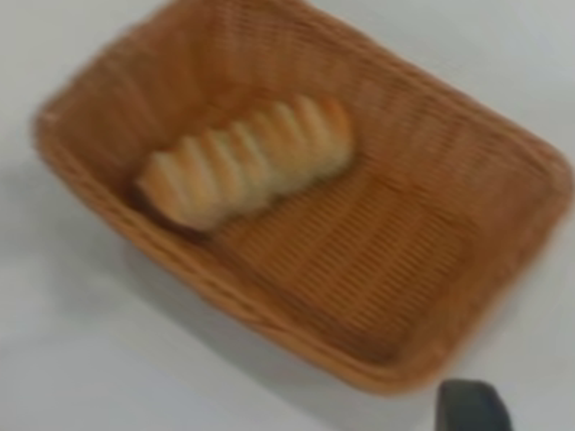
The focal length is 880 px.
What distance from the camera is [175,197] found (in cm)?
55.0

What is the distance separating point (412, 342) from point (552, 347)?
9.7cm

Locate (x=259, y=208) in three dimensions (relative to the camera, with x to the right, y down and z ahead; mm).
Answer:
(-18, -4, 588)

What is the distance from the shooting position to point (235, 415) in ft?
1.752

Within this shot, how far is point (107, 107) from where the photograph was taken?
566 millimetres

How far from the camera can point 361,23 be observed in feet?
2.251

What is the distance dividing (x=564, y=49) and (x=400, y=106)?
0.179m

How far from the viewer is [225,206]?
1.842ft

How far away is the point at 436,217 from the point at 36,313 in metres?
0.269

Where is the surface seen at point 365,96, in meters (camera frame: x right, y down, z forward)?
(0.052, -0.080, 0.589)

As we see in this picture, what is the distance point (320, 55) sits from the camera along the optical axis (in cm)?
59.3

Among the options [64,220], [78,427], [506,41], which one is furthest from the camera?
[506,41]

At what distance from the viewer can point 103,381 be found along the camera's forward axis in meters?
0.543

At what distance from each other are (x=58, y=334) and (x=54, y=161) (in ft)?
0.382

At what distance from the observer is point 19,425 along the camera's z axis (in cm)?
52.8

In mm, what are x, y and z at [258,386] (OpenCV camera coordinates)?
(-18, 106, 543)

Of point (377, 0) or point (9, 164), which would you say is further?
point (377, 0)

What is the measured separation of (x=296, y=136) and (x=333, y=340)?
0.132 m

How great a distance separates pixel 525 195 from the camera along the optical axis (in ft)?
1.781

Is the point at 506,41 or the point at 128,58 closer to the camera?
the point at 128,58

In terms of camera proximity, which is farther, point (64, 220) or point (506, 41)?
point (506, 41)

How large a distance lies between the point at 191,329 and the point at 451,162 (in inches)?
7.85

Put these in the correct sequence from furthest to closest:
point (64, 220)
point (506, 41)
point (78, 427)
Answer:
point (506, 41), point (64, 220), point (78, 427)
